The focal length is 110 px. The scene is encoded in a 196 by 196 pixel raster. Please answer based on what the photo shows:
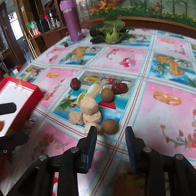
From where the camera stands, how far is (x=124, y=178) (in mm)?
101

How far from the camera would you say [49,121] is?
182 millimetres

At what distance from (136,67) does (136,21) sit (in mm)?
1010

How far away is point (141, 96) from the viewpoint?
175mm

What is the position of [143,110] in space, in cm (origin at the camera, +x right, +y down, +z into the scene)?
(7.0, 1.9, 15.8)

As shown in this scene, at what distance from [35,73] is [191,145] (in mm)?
450

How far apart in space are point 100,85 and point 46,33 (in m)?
1.592

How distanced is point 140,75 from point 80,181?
216 mm

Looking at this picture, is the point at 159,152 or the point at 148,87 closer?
the point at 159,152

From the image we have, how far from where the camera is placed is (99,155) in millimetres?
128

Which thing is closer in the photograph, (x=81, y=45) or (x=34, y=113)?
(x=34, y=113)

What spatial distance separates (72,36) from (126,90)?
419mm

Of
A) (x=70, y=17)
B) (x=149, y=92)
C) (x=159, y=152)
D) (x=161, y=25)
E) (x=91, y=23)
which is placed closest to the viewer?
(x=159, y=152)

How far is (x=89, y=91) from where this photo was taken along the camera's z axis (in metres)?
0.210

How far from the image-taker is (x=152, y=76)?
0.201 metres

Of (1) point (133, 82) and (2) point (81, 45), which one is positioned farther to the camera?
(2) point (81, 45)

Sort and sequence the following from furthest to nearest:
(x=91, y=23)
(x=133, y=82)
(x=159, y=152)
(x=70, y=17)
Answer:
(x=91, y=23)
(x=70, y=17)
(x=133, y=82)
(x=159, y=152)

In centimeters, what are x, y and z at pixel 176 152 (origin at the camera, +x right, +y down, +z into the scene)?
(10.1, 7.2, 10.2)

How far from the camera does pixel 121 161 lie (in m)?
0.116

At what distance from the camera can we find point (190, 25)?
619 mm

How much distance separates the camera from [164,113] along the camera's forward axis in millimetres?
145

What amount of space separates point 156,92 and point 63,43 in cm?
48.1

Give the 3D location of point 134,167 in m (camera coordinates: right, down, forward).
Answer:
(0.025, 0.050, 0.063)
